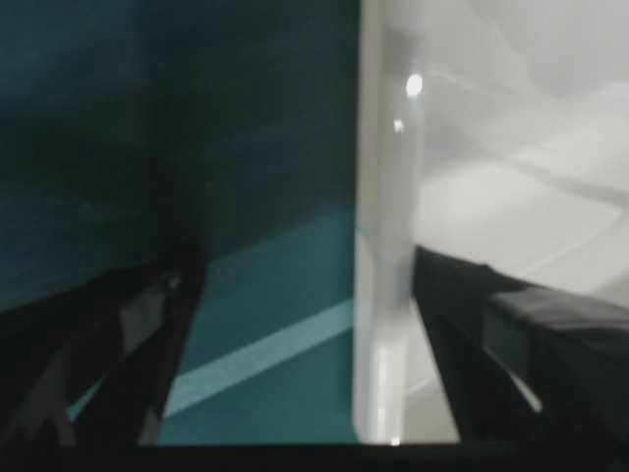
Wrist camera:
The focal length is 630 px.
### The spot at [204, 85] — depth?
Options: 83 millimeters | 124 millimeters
124 millimeters

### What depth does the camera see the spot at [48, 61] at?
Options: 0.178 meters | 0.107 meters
0.107 meters

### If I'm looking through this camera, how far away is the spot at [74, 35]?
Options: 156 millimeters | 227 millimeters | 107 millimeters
107 millimeters

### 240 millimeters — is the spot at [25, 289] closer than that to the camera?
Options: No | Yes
Yes

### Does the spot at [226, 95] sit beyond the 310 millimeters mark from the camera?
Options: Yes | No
No

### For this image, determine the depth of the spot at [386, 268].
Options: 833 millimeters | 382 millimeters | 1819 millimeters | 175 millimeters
175 millimeters

